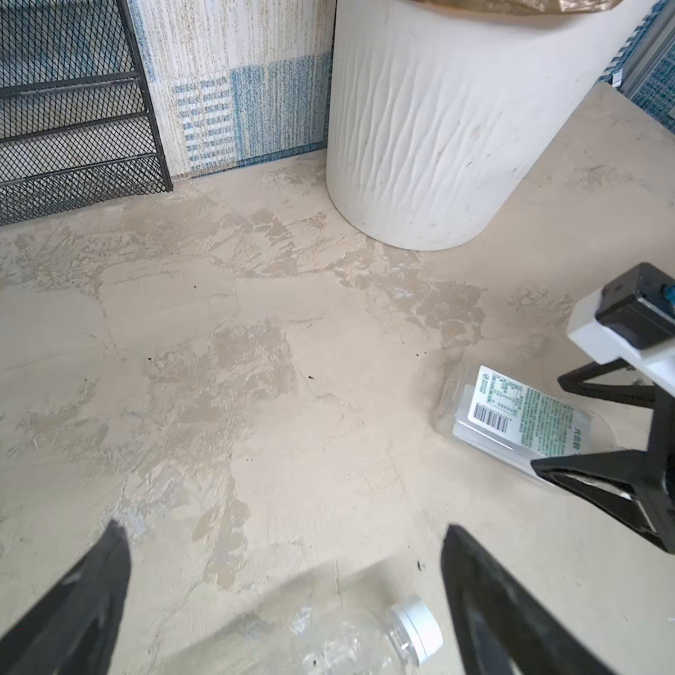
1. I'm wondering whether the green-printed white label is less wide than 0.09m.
Yes
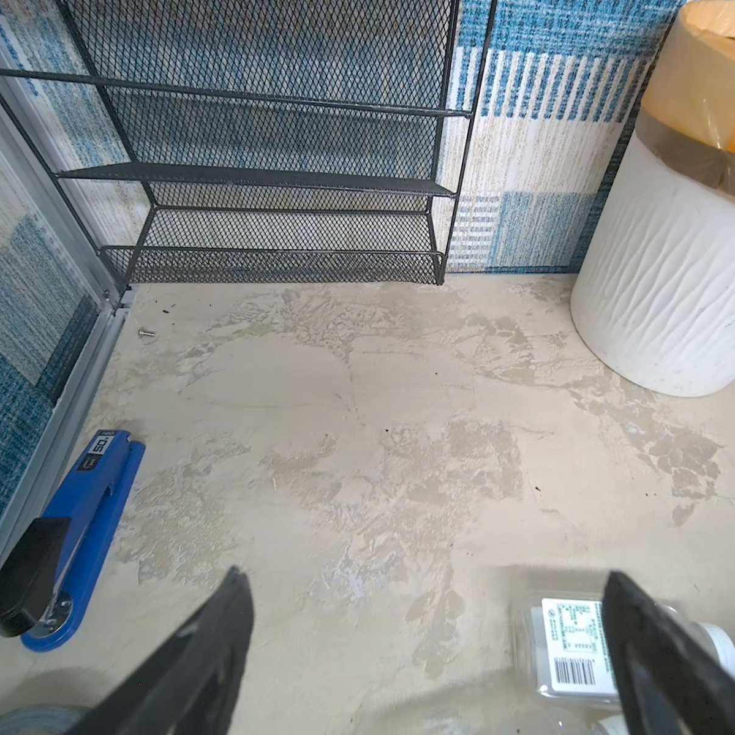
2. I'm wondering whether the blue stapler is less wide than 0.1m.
Yes
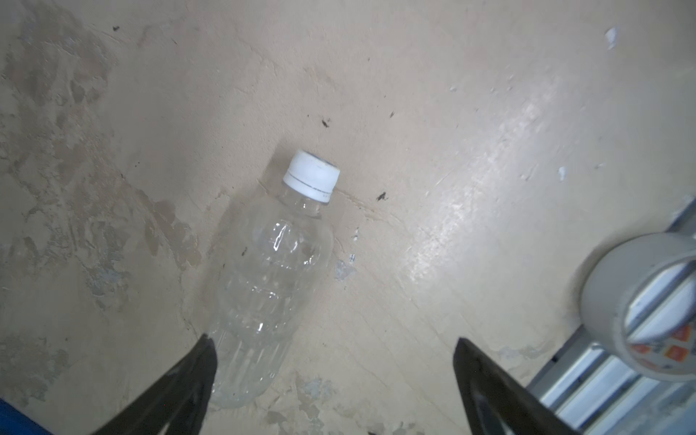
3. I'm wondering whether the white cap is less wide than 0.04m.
Yes
